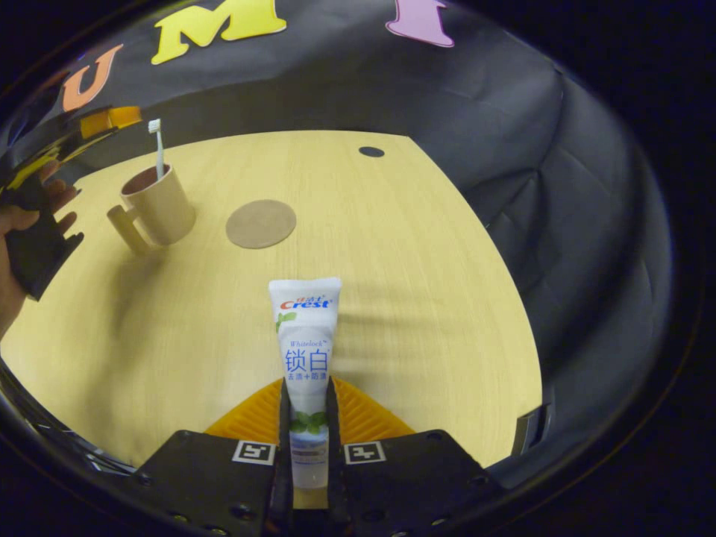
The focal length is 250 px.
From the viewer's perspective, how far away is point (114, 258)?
0.220 meters

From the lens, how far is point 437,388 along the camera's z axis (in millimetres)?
202

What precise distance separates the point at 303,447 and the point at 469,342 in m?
0.208

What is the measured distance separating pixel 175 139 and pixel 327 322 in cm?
70.1

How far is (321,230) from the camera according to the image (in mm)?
308

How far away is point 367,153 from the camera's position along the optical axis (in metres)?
0.470

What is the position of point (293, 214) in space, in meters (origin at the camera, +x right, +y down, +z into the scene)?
(-0.088, -0.087, 0.320)

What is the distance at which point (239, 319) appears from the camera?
218mm

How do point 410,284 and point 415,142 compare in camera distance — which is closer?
point 410,284

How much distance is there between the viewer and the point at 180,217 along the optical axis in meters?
0.252

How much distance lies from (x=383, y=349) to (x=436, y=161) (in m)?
0.610

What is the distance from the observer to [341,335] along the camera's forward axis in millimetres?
227

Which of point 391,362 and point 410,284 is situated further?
point 410,284

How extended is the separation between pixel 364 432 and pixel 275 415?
0.141 feet

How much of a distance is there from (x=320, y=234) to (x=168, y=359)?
24.9 cm

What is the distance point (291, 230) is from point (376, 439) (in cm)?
28.1

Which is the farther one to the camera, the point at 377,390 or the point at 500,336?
the point at 500,336

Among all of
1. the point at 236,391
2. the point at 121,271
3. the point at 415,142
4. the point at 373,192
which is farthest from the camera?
the point at 415,142

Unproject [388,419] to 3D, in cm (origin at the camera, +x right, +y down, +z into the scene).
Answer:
(1.8, 7.8, 9.0)

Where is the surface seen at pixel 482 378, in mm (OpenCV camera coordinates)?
(143, 131, 211)

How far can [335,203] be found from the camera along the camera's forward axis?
1.134ft

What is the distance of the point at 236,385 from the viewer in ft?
0.577

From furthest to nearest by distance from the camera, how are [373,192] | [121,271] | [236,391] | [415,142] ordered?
[415,142] > [373,192] > [121,271] > [236,391]
